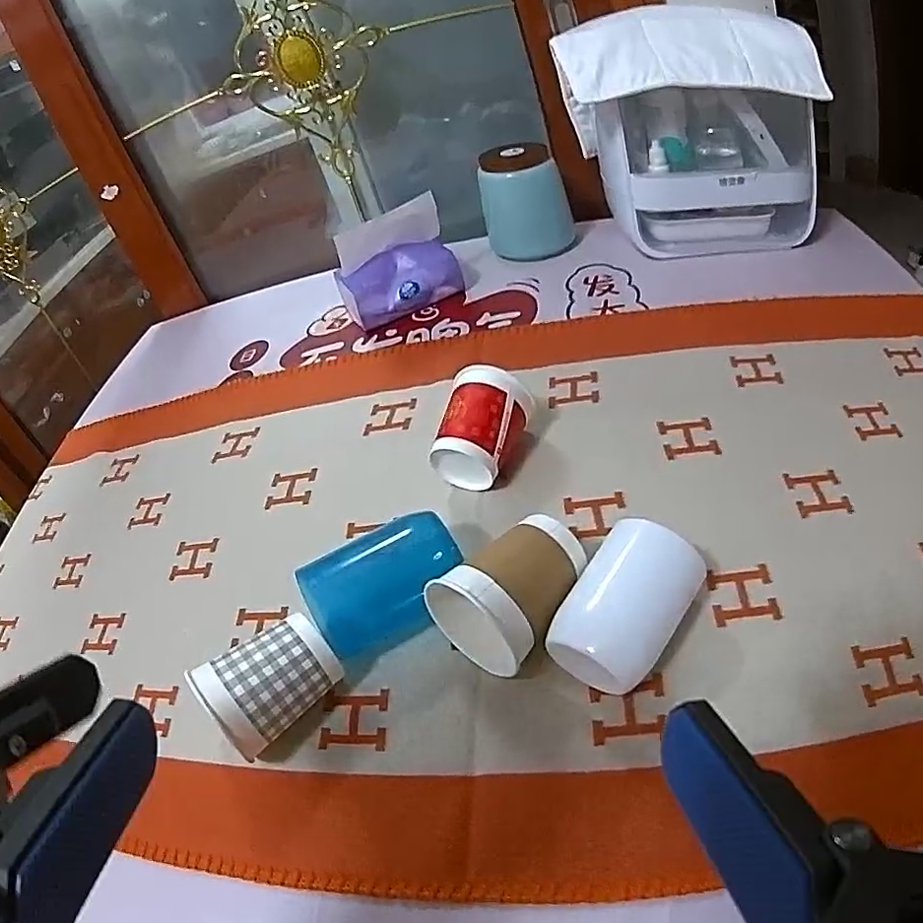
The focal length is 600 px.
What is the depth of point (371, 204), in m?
0.795
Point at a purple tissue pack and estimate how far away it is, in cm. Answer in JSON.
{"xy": [404, 279], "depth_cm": 64.9}
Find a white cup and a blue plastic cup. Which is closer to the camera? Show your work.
White cup: at (639, 586), depth ≈ 31.2 cm
Blue plastic cup: at (360, 590), depth ≈ 37.1 cm
Comparison: 31.2 < 37.1
Closer: white cup
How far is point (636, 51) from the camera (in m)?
0.426
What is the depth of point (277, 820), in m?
0.339
